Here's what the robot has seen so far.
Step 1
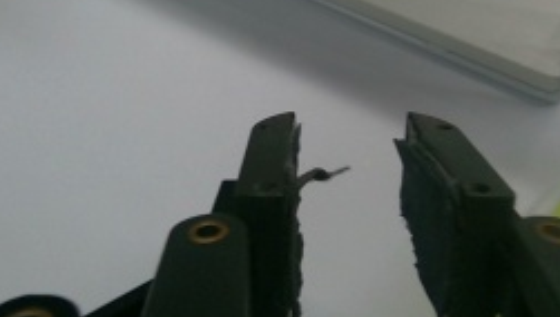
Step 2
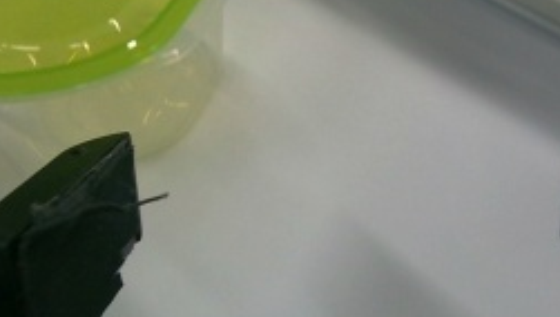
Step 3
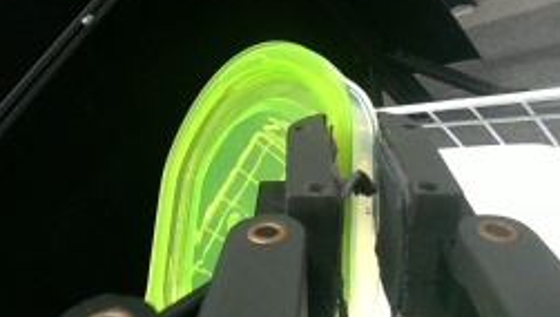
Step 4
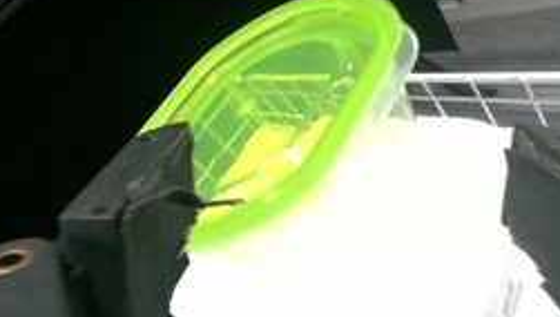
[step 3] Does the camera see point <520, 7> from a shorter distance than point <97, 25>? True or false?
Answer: False
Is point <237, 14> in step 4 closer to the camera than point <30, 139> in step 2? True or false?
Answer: False
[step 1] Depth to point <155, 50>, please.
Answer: 10.1 inches
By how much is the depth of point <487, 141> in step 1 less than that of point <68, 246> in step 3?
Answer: 34.4 inches
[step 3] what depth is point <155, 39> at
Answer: 45.7 inches
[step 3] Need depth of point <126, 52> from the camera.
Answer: 44.2 inches
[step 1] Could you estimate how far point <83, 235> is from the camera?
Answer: 8.1 inches
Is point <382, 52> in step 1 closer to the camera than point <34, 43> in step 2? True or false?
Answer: False
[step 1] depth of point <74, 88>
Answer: 9.8 inches
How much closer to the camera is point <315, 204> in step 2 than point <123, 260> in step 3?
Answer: 38.6 inches
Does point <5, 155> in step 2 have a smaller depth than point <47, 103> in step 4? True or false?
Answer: True
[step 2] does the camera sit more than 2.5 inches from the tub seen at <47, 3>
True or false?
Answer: True
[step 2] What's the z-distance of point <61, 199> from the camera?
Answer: 2.8 inches
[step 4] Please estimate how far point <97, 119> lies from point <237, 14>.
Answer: 17.9 inches
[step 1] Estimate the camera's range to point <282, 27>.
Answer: 10.0 inches
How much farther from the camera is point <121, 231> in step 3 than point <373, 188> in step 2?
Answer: 38.4 inches
